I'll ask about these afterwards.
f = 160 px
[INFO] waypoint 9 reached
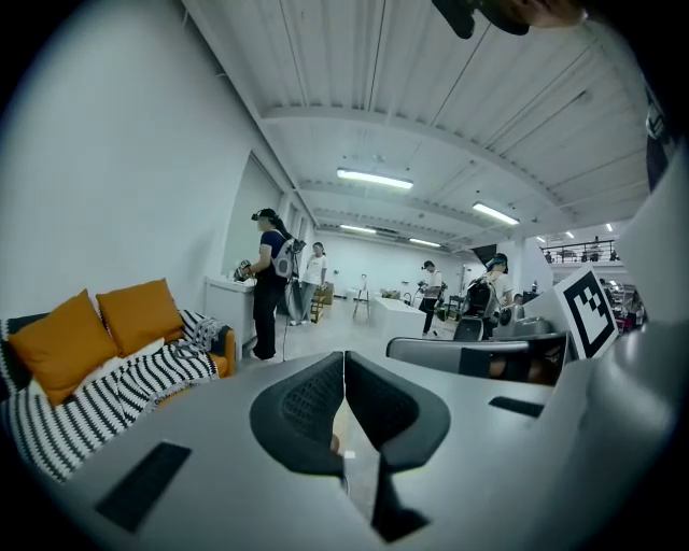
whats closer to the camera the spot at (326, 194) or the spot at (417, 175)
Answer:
spot at (417, 175)
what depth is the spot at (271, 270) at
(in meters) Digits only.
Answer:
1.54
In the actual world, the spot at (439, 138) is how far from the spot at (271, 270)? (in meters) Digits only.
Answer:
2.43
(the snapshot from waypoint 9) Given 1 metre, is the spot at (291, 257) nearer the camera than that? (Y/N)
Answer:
N
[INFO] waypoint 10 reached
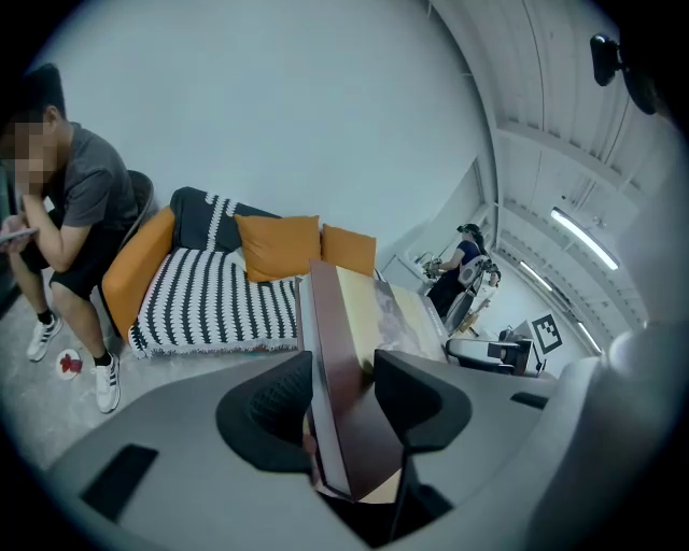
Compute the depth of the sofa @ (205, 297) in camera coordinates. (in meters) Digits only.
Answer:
0.57
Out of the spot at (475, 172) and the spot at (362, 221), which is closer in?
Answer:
spot at (362, 221)
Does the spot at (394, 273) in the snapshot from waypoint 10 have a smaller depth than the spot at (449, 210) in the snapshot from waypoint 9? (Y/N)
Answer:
Y
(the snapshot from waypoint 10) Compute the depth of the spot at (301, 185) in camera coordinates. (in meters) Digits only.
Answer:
0.96
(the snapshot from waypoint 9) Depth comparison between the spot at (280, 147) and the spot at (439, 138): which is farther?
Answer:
spot at (280, 147)
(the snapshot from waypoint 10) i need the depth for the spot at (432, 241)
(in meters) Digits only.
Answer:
2.64
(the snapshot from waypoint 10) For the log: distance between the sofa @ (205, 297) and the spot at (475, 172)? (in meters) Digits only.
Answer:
3.57
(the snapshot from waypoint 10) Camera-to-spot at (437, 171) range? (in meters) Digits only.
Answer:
1.41
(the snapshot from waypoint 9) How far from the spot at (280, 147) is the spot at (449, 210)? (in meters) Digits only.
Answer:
3.98
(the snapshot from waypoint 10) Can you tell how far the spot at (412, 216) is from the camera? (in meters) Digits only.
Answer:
1.69
